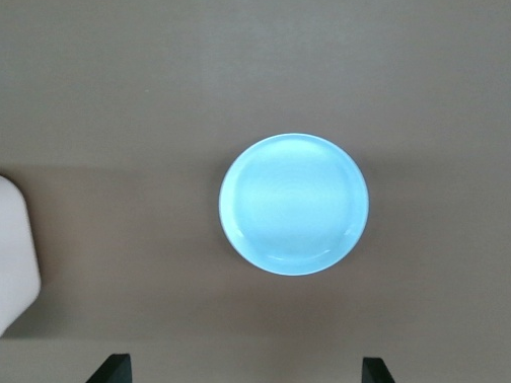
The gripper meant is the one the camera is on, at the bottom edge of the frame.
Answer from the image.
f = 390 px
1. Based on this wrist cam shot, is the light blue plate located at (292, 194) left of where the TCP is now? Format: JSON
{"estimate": false}
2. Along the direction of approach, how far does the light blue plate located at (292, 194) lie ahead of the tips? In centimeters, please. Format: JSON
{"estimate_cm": 34.6}
